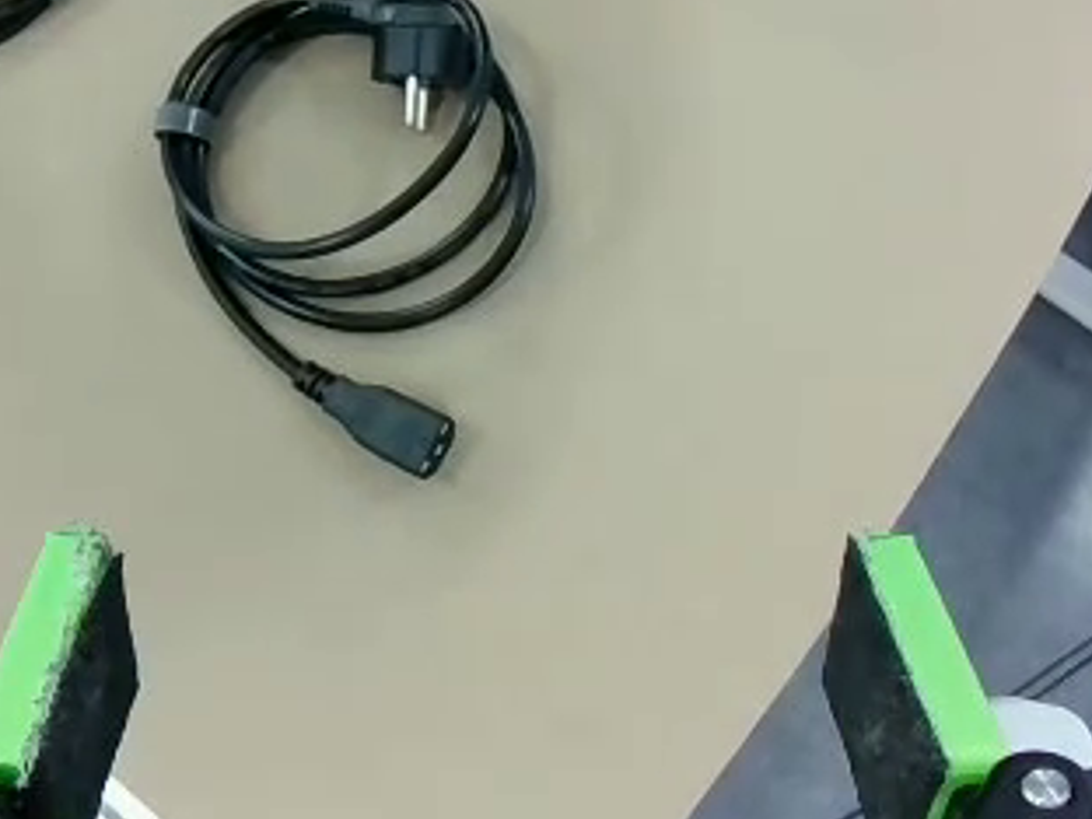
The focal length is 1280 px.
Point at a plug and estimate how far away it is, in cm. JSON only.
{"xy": [386, 421], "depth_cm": 42.1}
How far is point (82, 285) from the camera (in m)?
0.473
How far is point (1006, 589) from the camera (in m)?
1.242
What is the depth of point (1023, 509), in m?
1.273
